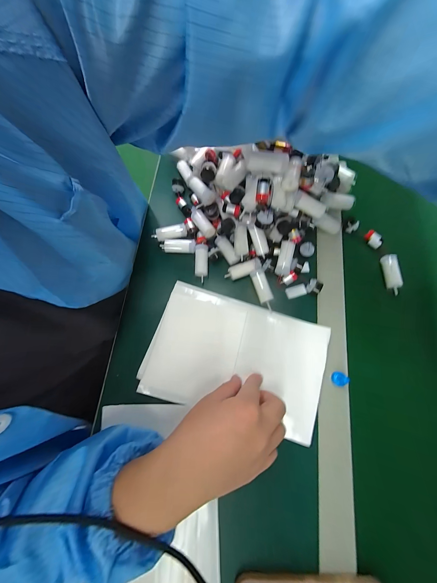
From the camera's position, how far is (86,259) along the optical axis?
22.1cm

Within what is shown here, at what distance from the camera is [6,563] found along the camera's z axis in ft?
0.602

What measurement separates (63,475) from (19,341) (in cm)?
14.1

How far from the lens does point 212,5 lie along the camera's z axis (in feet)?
0.415

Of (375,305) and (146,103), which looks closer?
(146,103)

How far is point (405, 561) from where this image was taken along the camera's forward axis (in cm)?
32.3

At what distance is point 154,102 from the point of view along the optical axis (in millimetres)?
171

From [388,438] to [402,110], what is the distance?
57.9 centimetres

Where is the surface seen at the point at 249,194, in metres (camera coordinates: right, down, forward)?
(0.040, -0.126, 0.290)

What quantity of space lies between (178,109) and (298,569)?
1.576 feet

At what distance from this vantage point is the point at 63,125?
0.495 feet

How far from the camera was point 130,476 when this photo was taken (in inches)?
7.54

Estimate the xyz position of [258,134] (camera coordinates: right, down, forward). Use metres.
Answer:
(0.038, -0.151, 0.214)

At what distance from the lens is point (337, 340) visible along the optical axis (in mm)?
316

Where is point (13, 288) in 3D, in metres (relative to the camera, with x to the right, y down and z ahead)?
(-0.144, -0.002, 0.157)

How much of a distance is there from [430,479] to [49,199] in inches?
27.60

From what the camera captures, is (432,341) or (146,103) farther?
(432,341)

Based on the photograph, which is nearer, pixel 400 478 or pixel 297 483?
pixel 297 483

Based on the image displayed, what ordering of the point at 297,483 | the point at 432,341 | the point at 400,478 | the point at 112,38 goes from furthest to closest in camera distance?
1. the point at 432,341
2. the point at 400,478
3. the point at 297,483
4. the point at 112,38

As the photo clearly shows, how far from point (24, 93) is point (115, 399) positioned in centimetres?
31.4

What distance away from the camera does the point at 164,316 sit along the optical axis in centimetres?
33.8

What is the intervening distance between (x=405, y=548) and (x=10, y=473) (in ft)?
1.782

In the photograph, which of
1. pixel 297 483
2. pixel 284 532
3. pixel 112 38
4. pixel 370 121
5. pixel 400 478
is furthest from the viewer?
pixel 400 478
